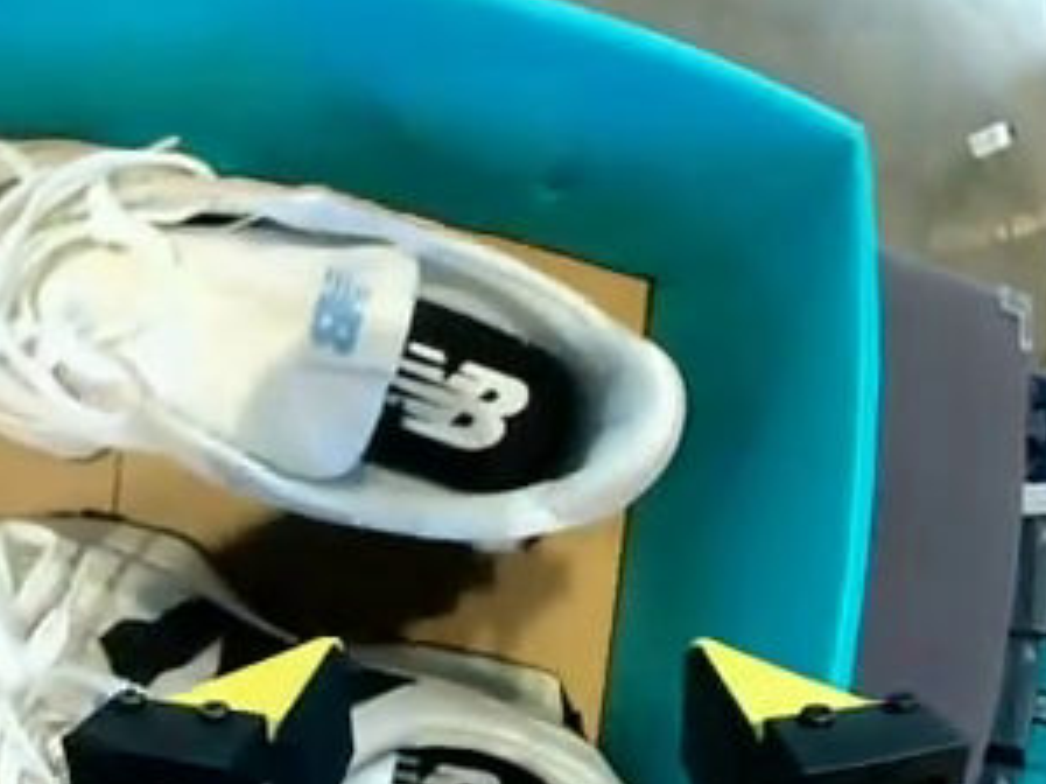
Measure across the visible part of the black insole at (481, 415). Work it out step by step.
True size ≈ 4.8 cm
Edge pixels: (458, 488), (508, 335)
Size in pixels = √((508 - 458)² + (488 - 335)²) = 161 px
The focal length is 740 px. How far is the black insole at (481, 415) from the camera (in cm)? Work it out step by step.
Distance from the camera = focal length · true size / size in pixels = 740 · 4.8 / 161 = 22.1 cm
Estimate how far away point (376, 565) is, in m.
0.276
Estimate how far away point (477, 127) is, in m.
0.223
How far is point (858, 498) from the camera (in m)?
0.190
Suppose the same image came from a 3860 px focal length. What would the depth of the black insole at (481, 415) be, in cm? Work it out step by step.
Distance from the camera = focal length · true size / size in pixels = 3860 · 4.8 / 161 = 115.1 cm
